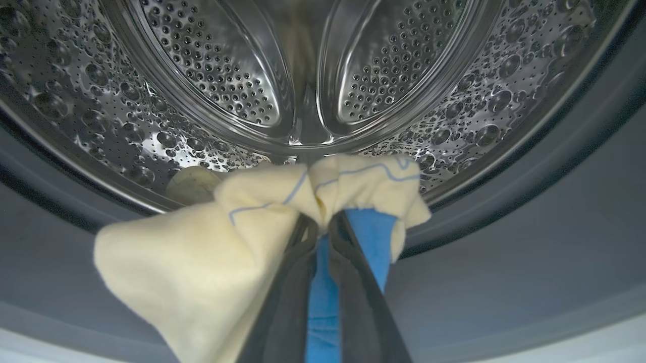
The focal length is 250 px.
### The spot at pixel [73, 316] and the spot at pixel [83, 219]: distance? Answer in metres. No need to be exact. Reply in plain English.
The vector from the spot at pixel [73, 316] to the spot at pixel [83, 219] has a length of 0.06 metres.

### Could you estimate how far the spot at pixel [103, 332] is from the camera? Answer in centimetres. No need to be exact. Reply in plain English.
Measured from the camera, the spot at pixel [103, 332] is 12 centimetres away.

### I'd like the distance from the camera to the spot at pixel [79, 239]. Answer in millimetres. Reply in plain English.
The spot at pixel [79, 239] has a depth from the camera of 144 millimetres.

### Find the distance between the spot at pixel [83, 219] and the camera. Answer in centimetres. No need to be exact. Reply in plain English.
The camera sees the spot at pixel [83, 219] at a depth of 16 centimetres.

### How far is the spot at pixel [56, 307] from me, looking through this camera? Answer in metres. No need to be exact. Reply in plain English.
From where the picture was taken, the spot at pixel [56, 307] is about 0.12 metres away.

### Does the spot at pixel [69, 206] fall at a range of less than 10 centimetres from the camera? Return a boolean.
false

